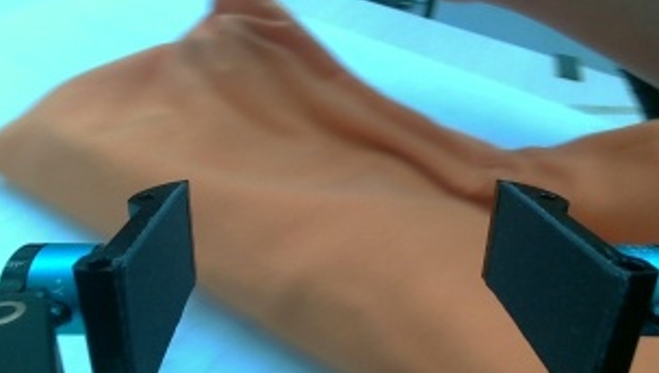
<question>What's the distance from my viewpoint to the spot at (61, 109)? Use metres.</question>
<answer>It's about 0.243 m away.</answer>
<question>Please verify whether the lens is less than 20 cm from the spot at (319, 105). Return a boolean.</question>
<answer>False</answer>
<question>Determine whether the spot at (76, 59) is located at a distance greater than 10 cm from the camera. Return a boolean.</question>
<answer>True</answer>
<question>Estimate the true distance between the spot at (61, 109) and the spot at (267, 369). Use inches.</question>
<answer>Somewhere around 6.8 in.</answer>
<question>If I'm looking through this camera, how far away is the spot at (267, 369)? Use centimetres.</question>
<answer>About 19.2 cm from the camera.</answer>
